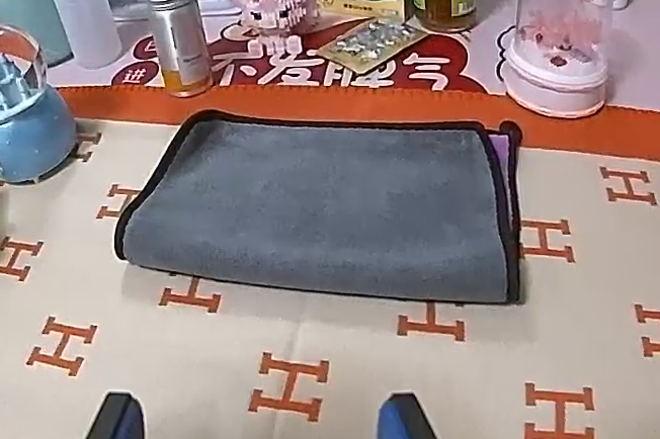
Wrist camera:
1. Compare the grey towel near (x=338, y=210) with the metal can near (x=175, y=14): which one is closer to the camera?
The grey towel.
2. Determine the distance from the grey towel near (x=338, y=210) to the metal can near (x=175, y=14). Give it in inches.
10.4 inches.
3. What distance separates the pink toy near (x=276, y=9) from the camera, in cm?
63.6 centimetres.
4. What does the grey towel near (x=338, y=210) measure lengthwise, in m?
0.304 metres.
